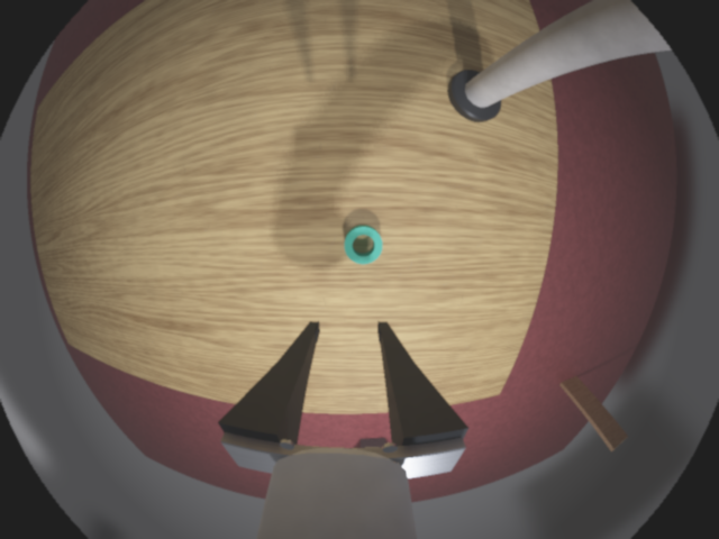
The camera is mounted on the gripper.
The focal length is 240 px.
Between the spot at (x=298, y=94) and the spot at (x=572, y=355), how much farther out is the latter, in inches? 48.7 in
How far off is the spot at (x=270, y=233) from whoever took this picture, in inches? 13.4 in
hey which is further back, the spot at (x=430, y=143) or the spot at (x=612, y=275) the spot at (x=612, y=275)
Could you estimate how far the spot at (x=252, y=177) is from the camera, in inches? 12.3 in
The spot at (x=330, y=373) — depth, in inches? 17.1 in
